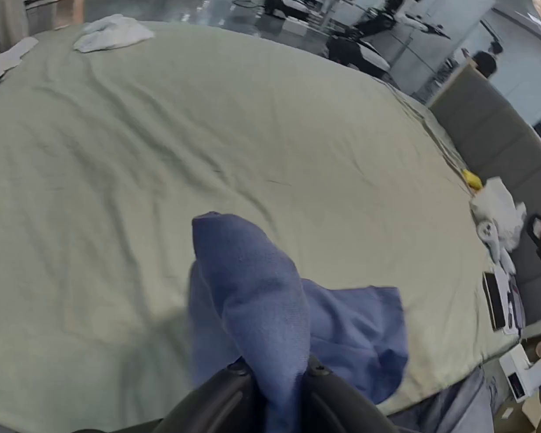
camera range to pixel (314, 112): 22.7 inches
further back: pixel (178, 42) or pixel (98, 102): pixel (178, 42)
pixel (290, 77) compared to pixel (334, 54), nearer: pixel (290, 77)
pixel (98, 102) → pixel (181, 104) length: 6.7 inches
more distant of pixel (89, 389) / pixel (181, 104): pixel (181, 104)
range pixel (178, 42) to pixel (334, 54): 85.6 inches
